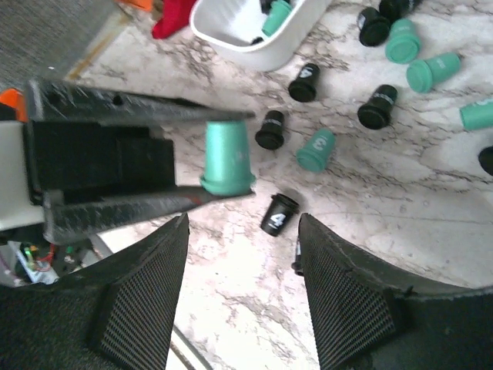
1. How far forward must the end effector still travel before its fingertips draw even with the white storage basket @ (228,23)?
0.424 metres
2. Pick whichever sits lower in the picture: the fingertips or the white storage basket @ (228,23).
the fingertips
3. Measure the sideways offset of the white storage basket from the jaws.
0.026 metres to the left
